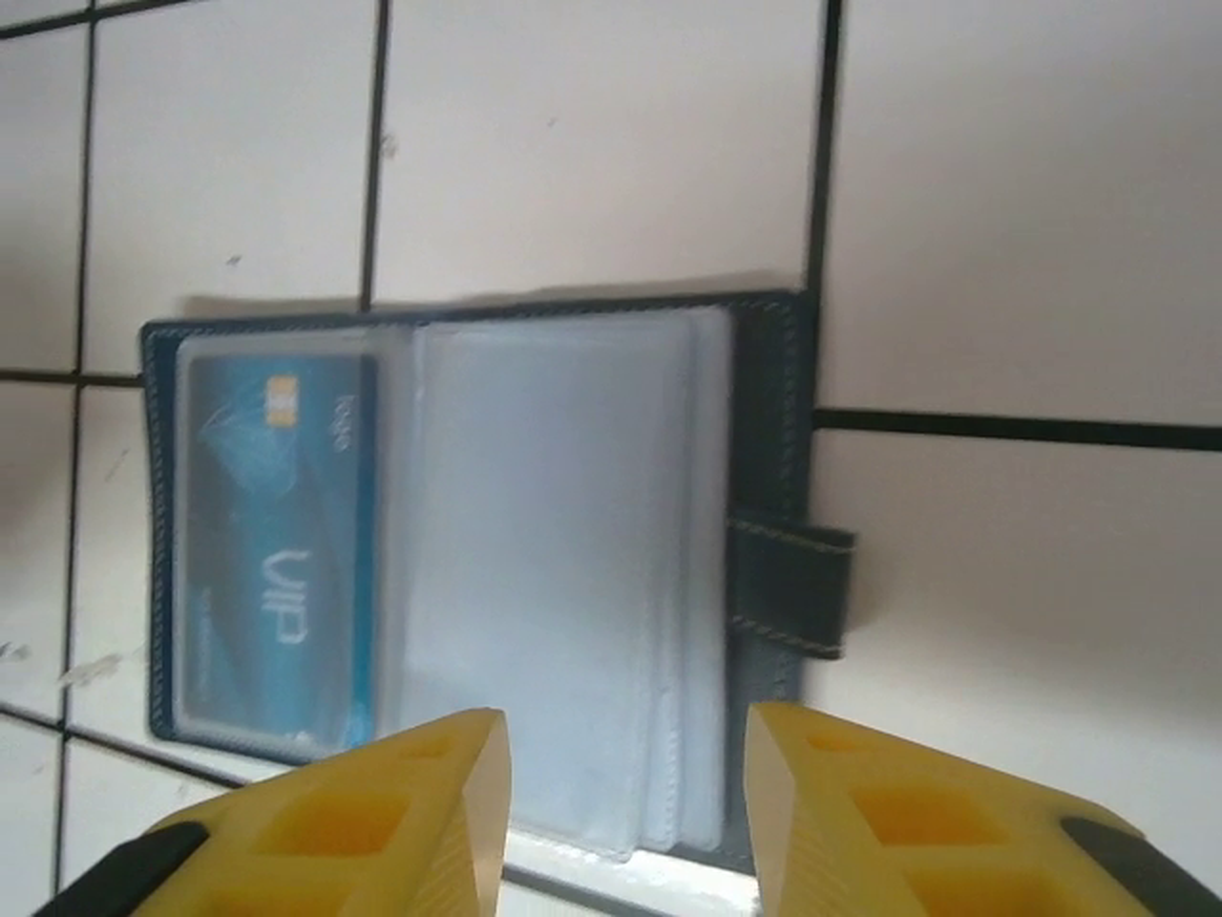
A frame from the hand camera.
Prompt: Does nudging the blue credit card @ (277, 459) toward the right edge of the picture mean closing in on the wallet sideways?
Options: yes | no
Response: yes

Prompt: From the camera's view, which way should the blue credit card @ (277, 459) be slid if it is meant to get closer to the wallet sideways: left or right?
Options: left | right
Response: right

